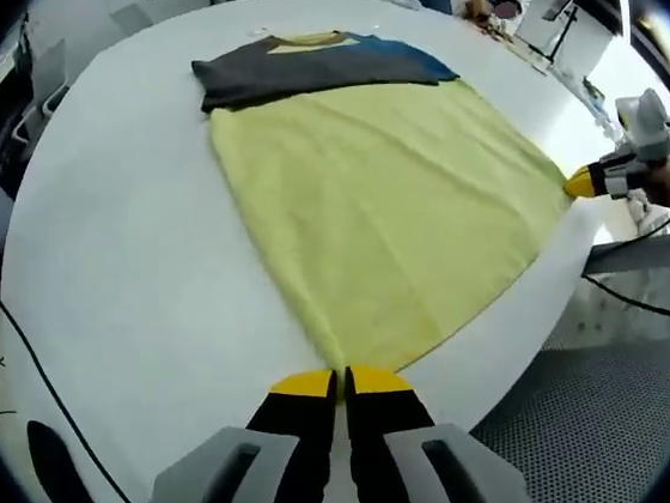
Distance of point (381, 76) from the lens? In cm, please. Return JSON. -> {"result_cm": 25.0}
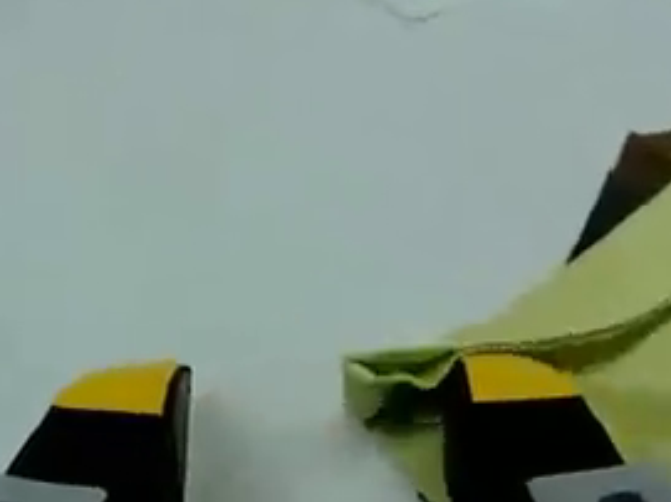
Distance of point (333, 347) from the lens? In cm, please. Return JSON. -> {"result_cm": 14.7}
